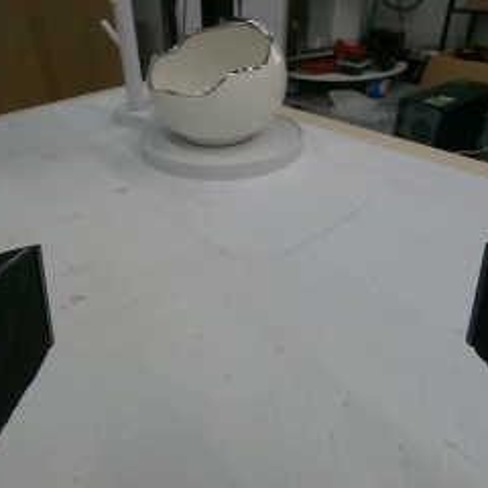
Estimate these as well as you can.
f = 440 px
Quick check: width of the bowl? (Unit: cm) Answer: 12.5 centimetres or so.
